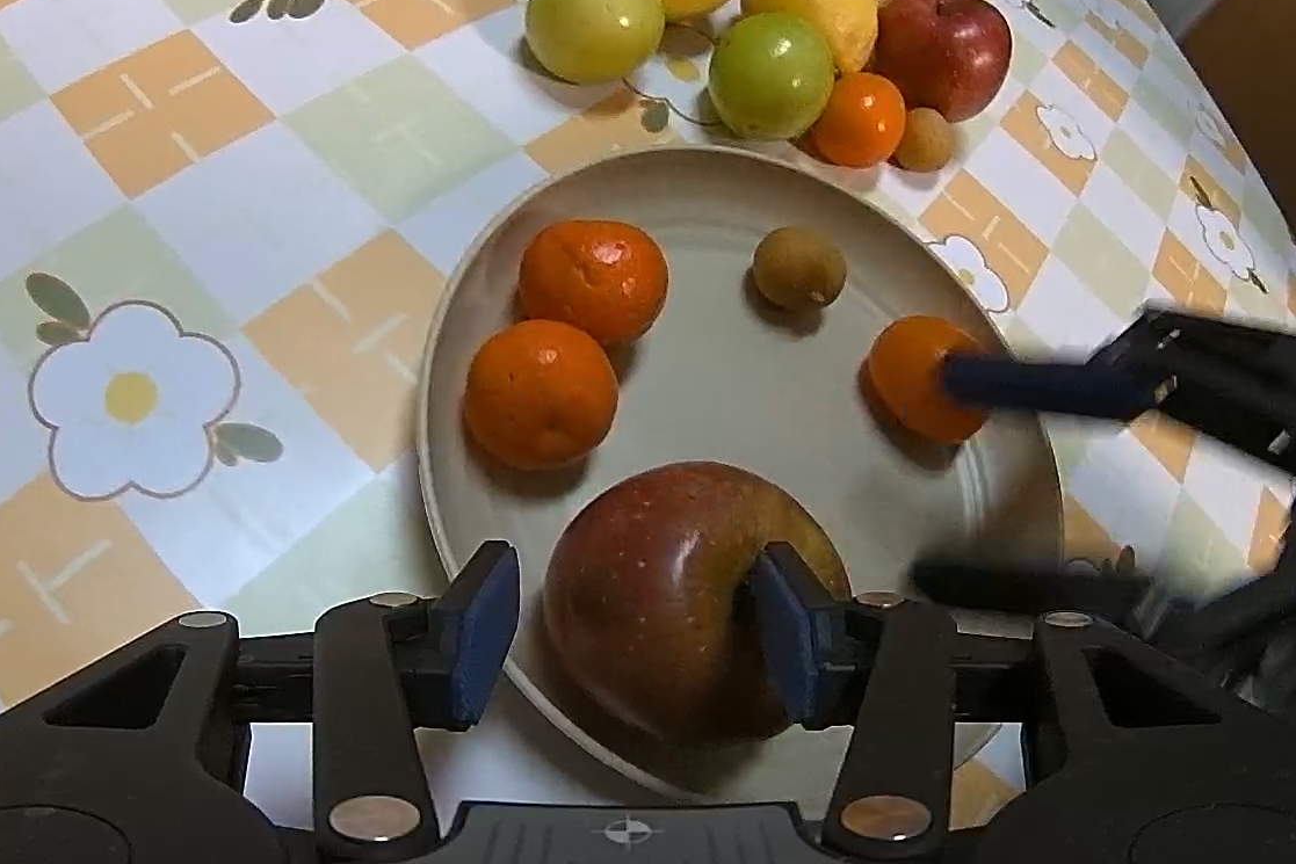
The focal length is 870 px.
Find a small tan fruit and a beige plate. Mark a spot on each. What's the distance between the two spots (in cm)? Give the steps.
Small tan fruit: pixel (798, 273), depth: about 25.9 cm
Beige plate: pixel (735, 383), depth: about 25.6 cm
Gap in the image plane: about 3.9 cm
Depth gap = 25.9 - 25.6 = 0.3 cm
Total distance = sqrt(gap in the image plane^2 + depth gap^2) = sqrt(3.9^2 + 0.3^2) = 3.9 cm
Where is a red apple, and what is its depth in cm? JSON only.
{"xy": [947, 42], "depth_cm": 31.7}
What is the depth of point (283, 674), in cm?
8.9
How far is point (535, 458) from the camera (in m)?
0.20
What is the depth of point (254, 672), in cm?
8.7
